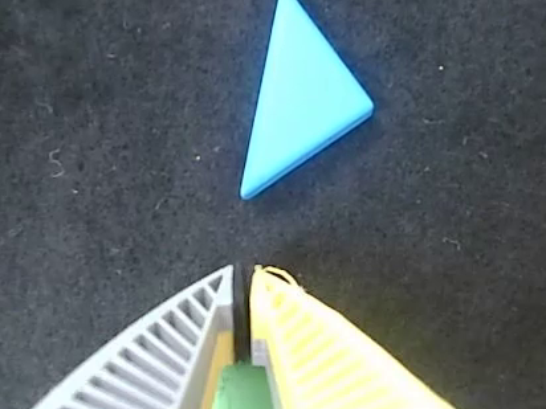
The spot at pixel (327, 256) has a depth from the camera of 0.13 m.
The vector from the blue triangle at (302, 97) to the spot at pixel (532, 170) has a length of 0.05 m.
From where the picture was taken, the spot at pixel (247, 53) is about 0.14 m away.
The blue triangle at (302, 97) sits 0.13 m from the camera.
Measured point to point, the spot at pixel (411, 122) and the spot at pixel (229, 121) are 0.04 m apart.
